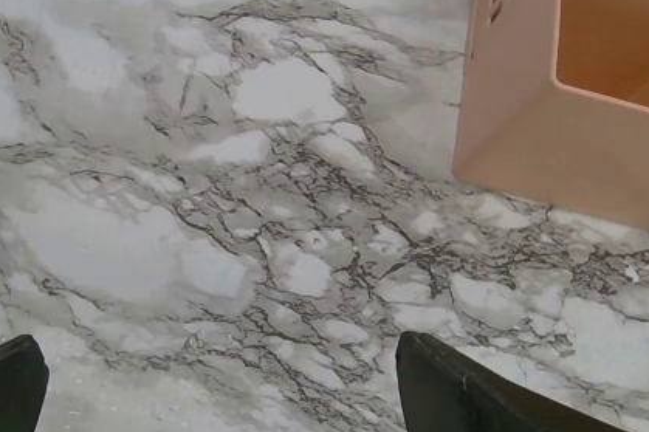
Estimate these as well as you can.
How far is the peach organizer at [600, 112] displaced sideways from the gripper fingers in inches? A rough figure will do. Reply in plain English.
Answer:
I'd say 6 in to the right.
how much further forward from the gripper tips to the peach organizer
In inches, please. A rough figure will do. Reply in plain English.
Answer:
Approx. 5 in.
